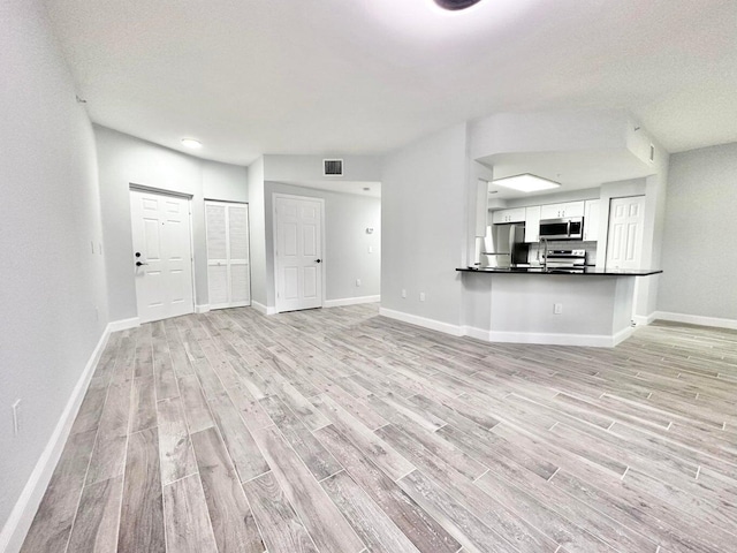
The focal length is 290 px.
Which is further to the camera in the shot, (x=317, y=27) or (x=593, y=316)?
(x=593, y=316)

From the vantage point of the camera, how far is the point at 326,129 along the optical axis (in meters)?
3.77

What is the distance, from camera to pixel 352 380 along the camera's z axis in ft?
8.34

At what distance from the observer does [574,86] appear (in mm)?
2770

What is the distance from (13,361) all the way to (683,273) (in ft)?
24.0

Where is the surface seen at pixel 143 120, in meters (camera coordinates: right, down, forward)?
(-2.68, -1.86, 3.50)

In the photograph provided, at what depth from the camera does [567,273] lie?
323 cm

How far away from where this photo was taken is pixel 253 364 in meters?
2.89

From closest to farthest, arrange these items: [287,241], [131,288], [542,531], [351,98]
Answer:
[542,531] → [351,98] → [131,288] → [287,241]

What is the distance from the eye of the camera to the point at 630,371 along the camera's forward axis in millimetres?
2752

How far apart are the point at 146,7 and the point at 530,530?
11.5 ft

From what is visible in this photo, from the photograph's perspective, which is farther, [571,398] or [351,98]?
[351,98]

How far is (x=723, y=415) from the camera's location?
2039 mm

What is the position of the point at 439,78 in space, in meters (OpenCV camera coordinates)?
(0.64, -1.78, 2.64)

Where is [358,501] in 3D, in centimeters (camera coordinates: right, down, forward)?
(-4, 102, 133)

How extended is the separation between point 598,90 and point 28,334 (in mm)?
4577

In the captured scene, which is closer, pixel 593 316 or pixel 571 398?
pixel 571 398

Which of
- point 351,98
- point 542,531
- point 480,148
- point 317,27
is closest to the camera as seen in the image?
point 542,531

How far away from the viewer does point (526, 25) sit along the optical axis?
2010mm

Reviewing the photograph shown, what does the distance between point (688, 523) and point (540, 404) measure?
94 cm

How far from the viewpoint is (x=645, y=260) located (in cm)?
455

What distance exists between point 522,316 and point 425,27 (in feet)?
10.2

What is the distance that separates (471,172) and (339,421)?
3.19 metres
